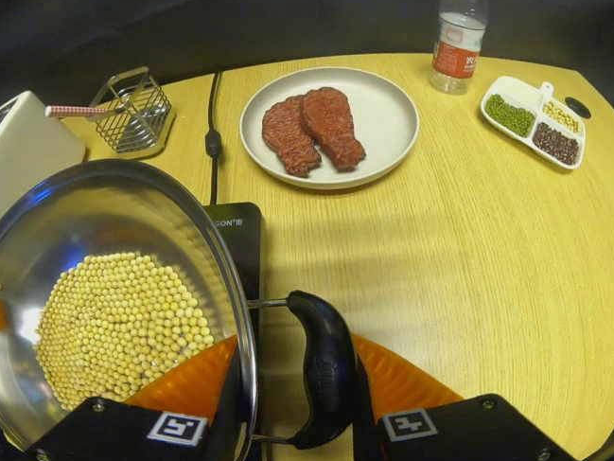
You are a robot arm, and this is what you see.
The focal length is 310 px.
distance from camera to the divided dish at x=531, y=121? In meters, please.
0.30 meters or so.

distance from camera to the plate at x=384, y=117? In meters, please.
0.34 meters or so.

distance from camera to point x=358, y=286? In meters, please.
0.26 meters or so.

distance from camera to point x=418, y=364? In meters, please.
0.22 meters or so.

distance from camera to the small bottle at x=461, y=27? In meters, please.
0.25 meters or so.

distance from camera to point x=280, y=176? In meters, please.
0.30 meters or so.

